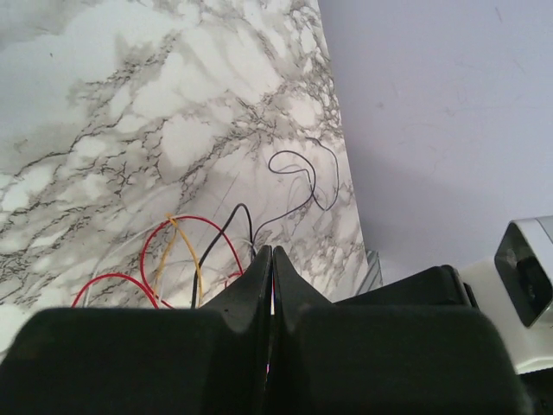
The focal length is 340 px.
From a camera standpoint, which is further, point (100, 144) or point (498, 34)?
point (498, 34)

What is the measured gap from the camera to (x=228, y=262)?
13.31 inches

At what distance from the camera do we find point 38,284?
0.195 meters

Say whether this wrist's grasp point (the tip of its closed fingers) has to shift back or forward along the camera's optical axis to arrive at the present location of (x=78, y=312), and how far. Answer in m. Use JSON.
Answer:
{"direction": "back", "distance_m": 0.116}

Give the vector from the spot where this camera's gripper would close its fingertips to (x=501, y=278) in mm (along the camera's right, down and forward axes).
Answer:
(129, 20, 33)

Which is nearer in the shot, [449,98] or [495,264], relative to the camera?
[495,264]

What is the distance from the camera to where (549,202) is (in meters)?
0.583

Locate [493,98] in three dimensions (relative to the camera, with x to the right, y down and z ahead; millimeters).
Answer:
(369, -188, 568)

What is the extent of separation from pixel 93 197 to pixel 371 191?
1.976 feet

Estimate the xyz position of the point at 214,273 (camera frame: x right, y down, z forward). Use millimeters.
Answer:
(-58, 61, 320)

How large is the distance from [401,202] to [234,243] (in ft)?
1.557

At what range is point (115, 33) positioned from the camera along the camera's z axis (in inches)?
9.73

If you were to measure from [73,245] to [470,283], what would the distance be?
0.243 metres

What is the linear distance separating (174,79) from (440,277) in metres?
0.257

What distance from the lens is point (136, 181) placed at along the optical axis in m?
0.255

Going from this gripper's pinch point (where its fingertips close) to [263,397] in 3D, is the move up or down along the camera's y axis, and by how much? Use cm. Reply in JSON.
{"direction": "down", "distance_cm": 2.4}

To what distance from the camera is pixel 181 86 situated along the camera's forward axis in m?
0.300

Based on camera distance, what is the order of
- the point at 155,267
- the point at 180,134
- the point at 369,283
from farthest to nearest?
the point at 369,283, the point at 180,134, the point at 155,267

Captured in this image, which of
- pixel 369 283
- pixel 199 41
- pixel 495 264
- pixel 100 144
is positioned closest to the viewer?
pixel 495 264

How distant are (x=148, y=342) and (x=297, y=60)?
0.517 m

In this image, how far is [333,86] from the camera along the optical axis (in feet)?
1.989

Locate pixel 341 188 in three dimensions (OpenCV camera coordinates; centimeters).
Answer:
(11.7, -3.7, 60.5)

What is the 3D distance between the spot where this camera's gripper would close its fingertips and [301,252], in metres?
0.322

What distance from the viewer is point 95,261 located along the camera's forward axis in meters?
0.225

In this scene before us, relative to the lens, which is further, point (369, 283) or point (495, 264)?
point (369, 283)

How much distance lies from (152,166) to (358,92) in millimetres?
518

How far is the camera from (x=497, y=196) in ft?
2.029
